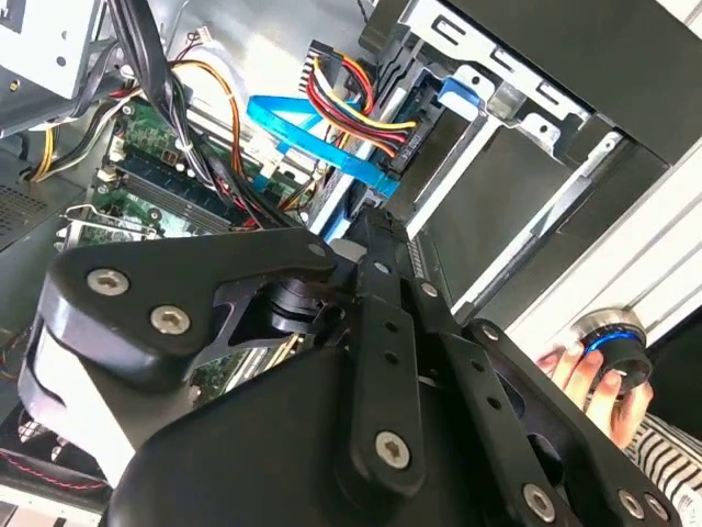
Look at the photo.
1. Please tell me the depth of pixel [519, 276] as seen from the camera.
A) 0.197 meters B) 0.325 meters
A)
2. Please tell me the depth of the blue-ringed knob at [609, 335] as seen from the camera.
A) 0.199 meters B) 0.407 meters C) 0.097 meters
B)
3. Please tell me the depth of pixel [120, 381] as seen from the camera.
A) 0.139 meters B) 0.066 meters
B)
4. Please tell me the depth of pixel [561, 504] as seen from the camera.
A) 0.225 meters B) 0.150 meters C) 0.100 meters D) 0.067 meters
D)
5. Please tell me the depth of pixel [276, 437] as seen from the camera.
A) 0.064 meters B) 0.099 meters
A)
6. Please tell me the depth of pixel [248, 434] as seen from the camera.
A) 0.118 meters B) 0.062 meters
B)
